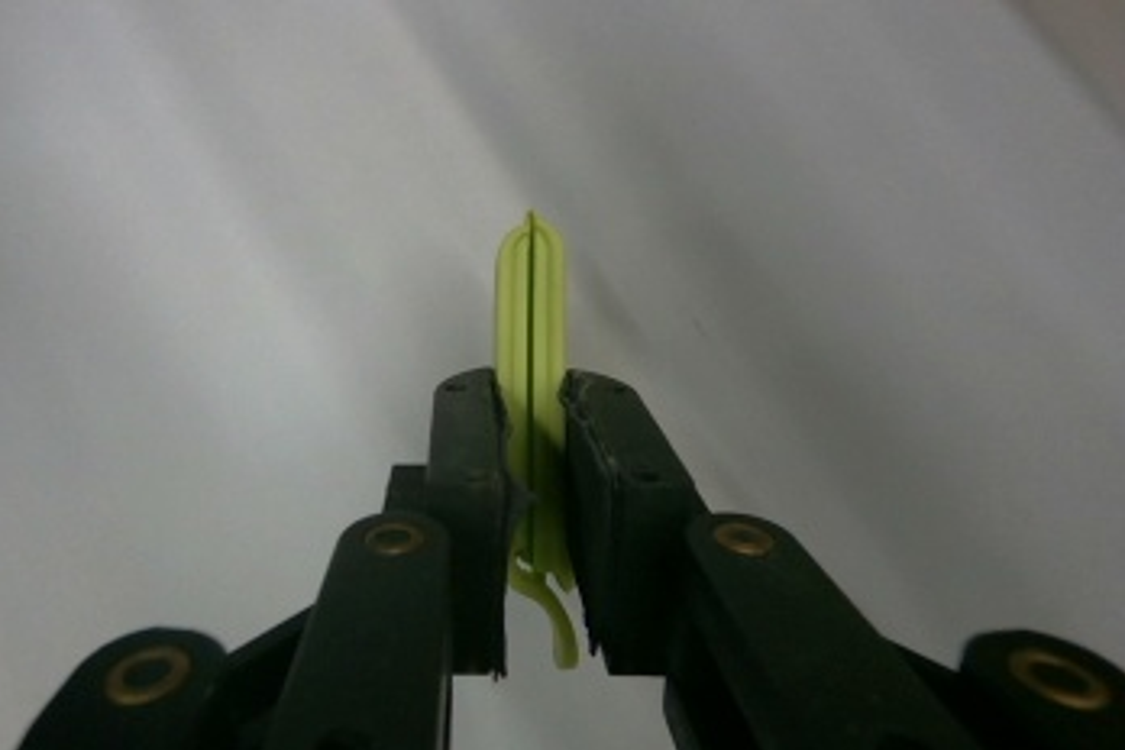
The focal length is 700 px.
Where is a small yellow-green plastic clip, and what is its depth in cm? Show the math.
Pixel: (531, 347)
Opposite edges: (527, 211), (541, 605)
Apparent size = √((541 − 527)² + (605 − 211)²) = 394 px
Actual size ≈ 5.1 cm
Distance = focal length × actual size ÷ apparent size = 700 × 5.1 ÷ 394 = 9.1 cm
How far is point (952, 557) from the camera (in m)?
0.126
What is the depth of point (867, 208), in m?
0.136
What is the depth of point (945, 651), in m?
0.124
